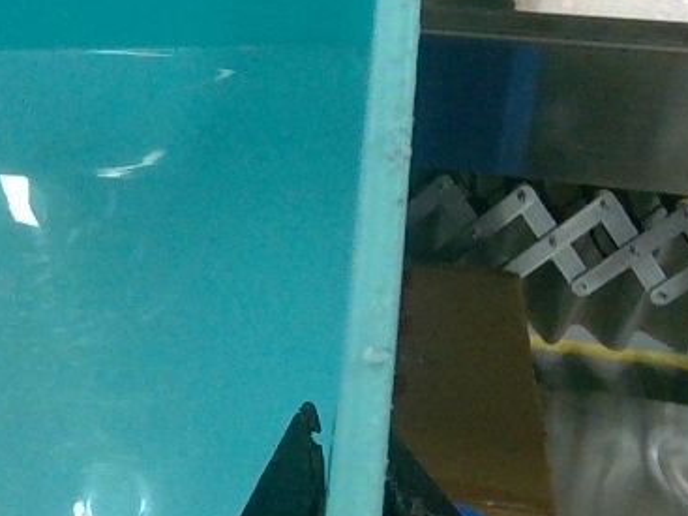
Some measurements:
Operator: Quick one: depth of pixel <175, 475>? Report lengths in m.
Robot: Maybe 0.153 metres.
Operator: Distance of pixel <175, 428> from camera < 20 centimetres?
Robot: yes
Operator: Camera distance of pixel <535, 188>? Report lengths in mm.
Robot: The camera is 1160 millimetres from pixel <535, 188>.
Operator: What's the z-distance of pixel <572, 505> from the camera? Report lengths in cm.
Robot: It's roughly 106.0 centimetres from the lens.
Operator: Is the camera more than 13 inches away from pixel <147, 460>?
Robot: no
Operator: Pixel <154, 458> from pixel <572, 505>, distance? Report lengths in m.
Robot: It's about 1.017 metres.
